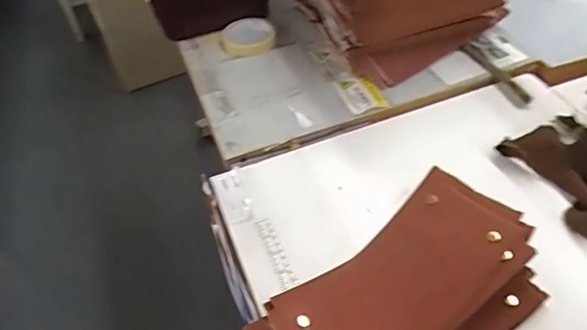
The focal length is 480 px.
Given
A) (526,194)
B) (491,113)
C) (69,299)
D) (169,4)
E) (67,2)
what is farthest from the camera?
(67,2)

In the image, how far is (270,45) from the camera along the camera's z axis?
2.604 feet

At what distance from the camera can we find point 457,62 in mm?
732

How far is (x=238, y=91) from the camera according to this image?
73.2 cm

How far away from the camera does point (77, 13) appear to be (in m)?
1.901

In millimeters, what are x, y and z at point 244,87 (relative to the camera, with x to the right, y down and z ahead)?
(-75, -118, 736)

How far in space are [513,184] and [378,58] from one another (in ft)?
0.879

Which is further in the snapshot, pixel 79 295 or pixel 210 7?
pixel 79 295

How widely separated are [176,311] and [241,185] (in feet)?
3.584

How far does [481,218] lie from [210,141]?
1181mm

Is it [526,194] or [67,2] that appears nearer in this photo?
[526,194]

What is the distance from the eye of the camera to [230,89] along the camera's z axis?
736 mm

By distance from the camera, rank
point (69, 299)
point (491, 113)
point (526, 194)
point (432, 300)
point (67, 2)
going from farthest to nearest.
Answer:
point (67, 2) > point (69, 299) > point (491, 113) > point (526, 194) > point (432, 300)

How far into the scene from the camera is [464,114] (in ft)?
2.213

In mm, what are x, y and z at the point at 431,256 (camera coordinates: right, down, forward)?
(140, 94, 491)

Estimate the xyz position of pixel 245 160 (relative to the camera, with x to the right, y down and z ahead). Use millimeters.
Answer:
(-64, -6, 643)

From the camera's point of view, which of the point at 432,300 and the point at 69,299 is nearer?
the point at 432,300

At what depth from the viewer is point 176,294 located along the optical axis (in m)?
1.571

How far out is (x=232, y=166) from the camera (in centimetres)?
63.6

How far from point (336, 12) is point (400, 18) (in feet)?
0.299

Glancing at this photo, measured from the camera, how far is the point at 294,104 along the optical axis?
70.3cm

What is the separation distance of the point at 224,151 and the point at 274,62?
0.686ft

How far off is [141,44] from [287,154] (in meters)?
1.010
